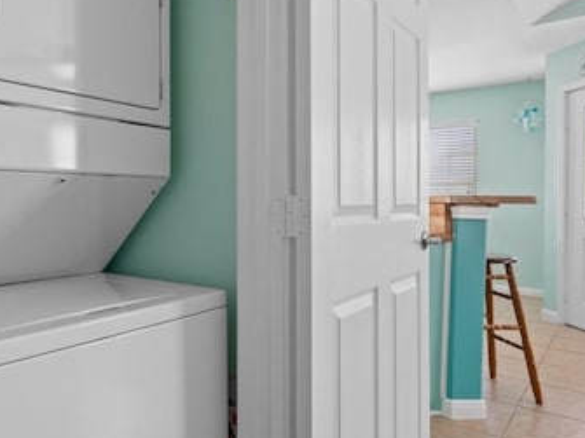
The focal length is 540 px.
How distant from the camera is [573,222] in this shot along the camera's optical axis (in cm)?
531

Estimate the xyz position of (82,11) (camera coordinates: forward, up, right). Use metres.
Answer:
(1.22, 0.50, -0.50)

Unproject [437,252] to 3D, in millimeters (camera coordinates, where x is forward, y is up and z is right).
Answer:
(2837, -155, 678)

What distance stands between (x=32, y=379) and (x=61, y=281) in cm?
56

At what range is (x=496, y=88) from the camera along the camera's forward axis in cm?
717

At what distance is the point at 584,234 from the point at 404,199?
3926 millimetres

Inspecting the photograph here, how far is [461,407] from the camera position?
9.62ft

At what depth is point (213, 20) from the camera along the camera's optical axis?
1.48 m

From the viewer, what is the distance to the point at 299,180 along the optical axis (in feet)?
4.20

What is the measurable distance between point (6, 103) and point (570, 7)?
467cm

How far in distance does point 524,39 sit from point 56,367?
17.0 feet

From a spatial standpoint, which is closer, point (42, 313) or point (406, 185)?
point (42, 313)

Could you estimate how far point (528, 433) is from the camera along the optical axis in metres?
2.84

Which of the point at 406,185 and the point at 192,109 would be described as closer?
the point at 192,109

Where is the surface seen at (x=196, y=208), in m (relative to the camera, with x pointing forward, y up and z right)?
(1.54, 0.03, -0.28)

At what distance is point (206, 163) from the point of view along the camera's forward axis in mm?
1509

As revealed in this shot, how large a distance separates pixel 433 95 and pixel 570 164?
2604mm

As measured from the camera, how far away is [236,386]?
144cm

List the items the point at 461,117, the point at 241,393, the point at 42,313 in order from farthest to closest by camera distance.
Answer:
the point at 461,117, the point at 241,393, the point at 42,313

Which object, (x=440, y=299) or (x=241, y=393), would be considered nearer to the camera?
(x=241, y=393)

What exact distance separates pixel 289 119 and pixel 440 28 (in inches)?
157

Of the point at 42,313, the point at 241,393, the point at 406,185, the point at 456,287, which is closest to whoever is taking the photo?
the point at 42,313

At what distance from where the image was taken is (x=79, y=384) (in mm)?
993
